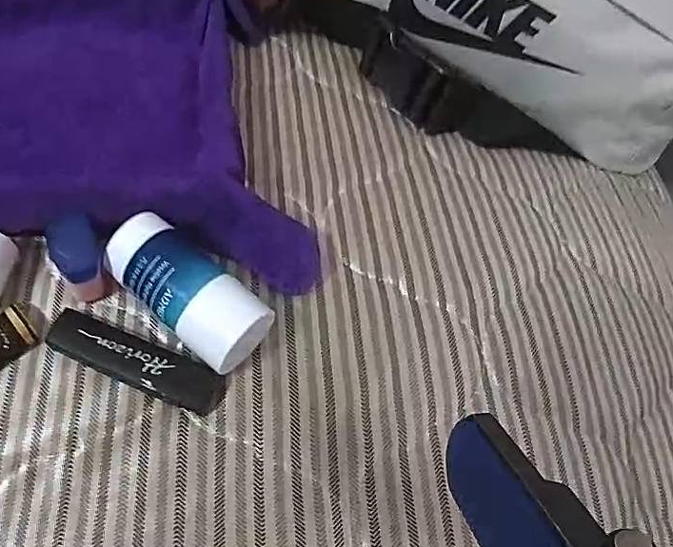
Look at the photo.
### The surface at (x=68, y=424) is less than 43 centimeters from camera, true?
Yes

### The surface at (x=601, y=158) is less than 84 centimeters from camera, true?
Yes

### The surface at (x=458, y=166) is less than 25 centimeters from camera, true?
No

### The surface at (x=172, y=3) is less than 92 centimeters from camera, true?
Yes

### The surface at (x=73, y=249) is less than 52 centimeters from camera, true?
Yes

